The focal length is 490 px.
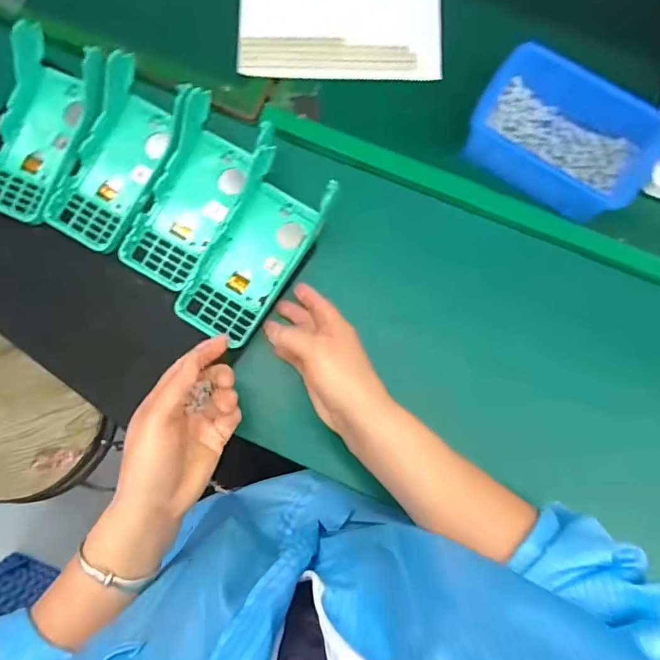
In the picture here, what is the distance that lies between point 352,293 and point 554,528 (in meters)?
0.301

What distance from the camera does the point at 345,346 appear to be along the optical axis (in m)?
0.374

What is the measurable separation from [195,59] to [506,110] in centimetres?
30.6

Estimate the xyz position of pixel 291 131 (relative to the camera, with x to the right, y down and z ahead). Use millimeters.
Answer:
(-43, -197, 499)

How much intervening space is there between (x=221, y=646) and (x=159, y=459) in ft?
0.455

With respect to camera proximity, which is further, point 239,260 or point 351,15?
point 351,15

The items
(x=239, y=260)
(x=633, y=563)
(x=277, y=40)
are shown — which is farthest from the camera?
(x=277, y=40)

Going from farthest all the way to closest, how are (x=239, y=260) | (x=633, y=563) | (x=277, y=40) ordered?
(x=277, y=40) → (x=239, y=260) → (x=633, y=563)

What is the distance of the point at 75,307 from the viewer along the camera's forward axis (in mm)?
425

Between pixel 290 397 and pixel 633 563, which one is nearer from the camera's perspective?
pixel 633 563

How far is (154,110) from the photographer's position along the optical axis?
0.482m

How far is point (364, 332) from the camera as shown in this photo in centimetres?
55.2

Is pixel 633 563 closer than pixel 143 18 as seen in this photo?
Yes

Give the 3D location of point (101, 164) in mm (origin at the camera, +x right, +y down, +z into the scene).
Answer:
(-232, -165, 473)

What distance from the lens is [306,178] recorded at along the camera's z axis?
515mm

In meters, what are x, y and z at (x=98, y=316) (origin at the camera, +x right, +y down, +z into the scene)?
(-0.221, -0.012, 0.437)

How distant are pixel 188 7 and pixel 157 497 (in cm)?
47.5

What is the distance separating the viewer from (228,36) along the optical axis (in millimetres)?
496

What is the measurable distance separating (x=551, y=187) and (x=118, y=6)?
1.497 ft

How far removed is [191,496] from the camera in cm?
34.4

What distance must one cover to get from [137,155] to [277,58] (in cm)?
17.2

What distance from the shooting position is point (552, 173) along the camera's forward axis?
0.452m

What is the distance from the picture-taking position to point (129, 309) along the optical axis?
454mm
